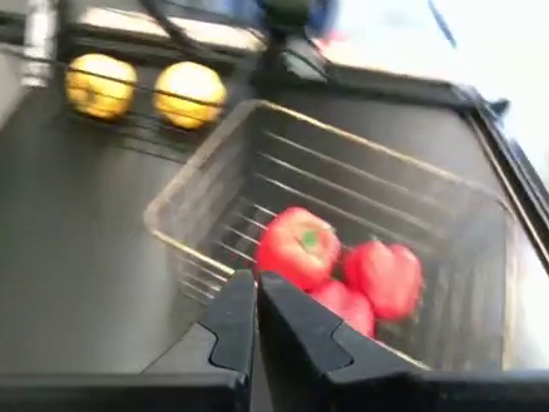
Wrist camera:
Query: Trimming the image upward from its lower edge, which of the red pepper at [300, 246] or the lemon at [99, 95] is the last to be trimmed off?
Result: the lemon
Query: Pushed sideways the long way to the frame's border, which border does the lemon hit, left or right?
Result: right
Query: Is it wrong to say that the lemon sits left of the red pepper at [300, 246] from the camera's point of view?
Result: no
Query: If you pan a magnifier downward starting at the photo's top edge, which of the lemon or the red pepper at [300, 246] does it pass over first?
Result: the lemon
